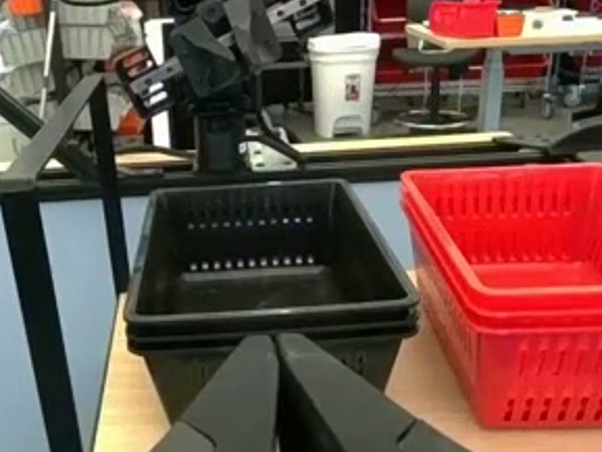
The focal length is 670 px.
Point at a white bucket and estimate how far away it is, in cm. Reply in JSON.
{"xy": [338, 76], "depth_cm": 395.9}
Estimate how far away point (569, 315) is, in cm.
23.5
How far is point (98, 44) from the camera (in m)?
2.651
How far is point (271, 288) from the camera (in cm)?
38.5
